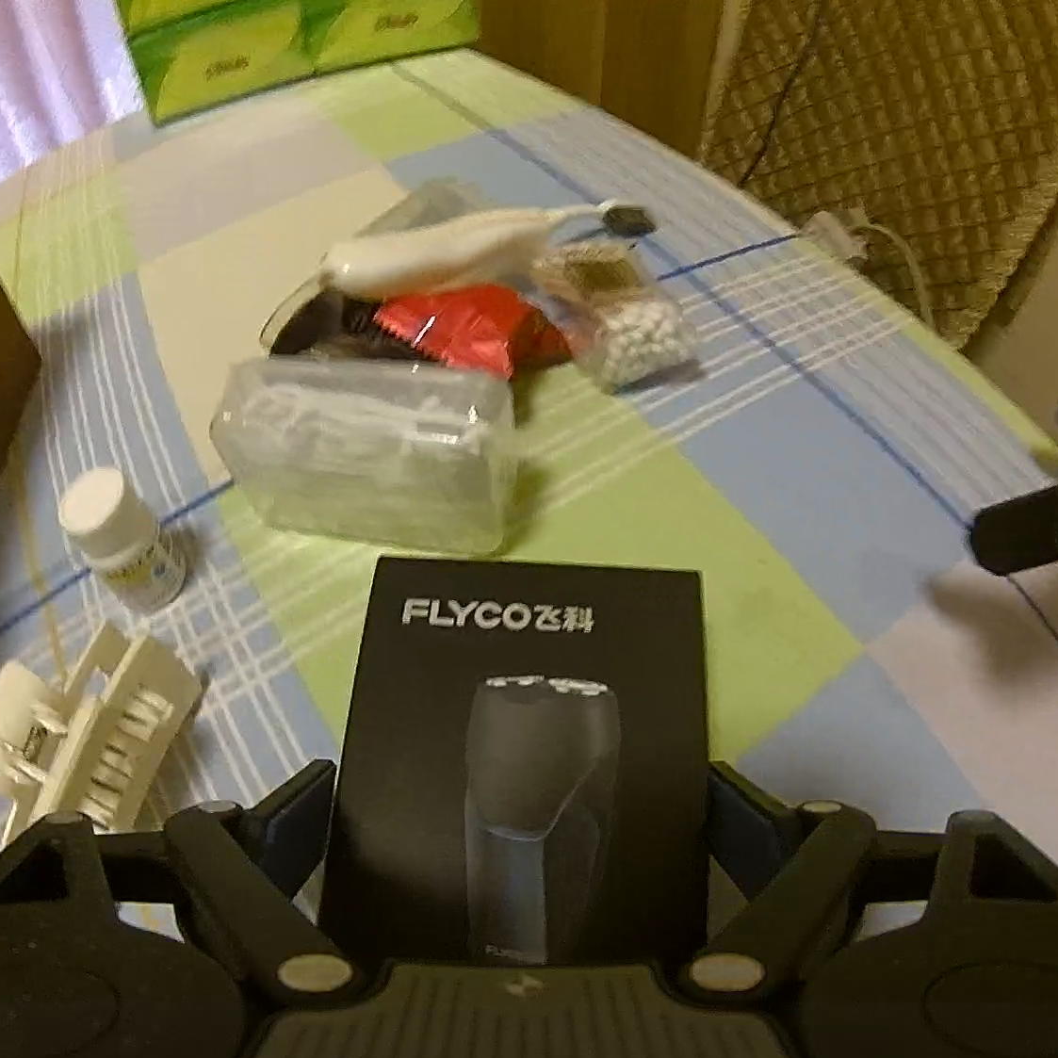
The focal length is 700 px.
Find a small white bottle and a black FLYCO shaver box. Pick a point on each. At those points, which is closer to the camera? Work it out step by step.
Small white bottle: at (105, 520), depth ≈ 17.6 cm
Black FLYCO shaver box: at (519, 809), depth ≈ 13.1 cm
Depths: 13.1 < 17.6
Closer to the camera: black FLYCO shaver box
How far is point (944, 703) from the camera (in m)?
0.196
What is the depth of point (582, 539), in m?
0.224
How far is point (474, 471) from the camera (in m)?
0.184
